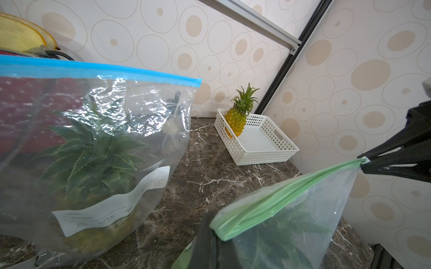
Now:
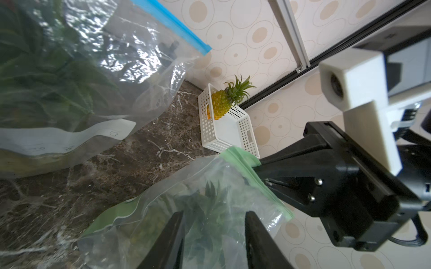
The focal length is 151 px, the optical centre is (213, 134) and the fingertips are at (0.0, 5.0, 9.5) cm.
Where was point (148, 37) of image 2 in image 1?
[153, 96]
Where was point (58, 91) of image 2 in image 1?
[110, 165]
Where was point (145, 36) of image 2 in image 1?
[151, 97]
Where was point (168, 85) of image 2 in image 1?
[181, 123]
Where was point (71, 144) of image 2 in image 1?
[129, 204]
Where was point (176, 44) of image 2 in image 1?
[179, 94]
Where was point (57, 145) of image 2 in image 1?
[121, 209]
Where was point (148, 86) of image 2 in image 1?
[166, 131]
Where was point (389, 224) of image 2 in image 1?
out of view
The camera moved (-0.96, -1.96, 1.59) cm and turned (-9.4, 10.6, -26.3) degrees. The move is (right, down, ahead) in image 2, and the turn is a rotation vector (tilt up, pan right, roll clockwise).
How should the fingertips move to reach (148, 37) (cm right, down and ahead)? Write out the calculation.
Match in image 1: (153, 96)
Lens distortion: small
With the camera's turn undone = (153, 96) rotated by (9.4, -10.6, 26.3) degrees = (147, 30)
Parallax in y = 30 - 37 = -7 px, too small to triangulate
Depth by eye ~ 13.4 cm
Right of the camera ~ -5.7 cm
Down from the camera ~ -8.0 cm
Offset = (right, down, depth) - fingertips = (-5.7, -8.0, 13.4) - (0.0, 5.0, 9.5) = (-5.7, -13.0, 3.9) cm
Would closing now pinch that exact spot? no
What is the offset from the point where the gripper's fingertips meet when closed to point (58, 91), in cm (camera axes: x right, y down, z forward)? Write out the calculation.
Match in image 1: (110, 165)
Lens distortion: small, but non-square pixels can throw off triangulation
Depth by eye ~ 11.8 cm
Right of the camera ~ -12.2 cm
Down from the camera ~ -3.2 cm
Offset = (right, down, depth) - fingertips = (-12.2, -3.2, 11.8) - (0.0, 5.0, 9.5) = (-12.2, -8.2, 2.3) cm
Would closing now pinch that exact spot? no
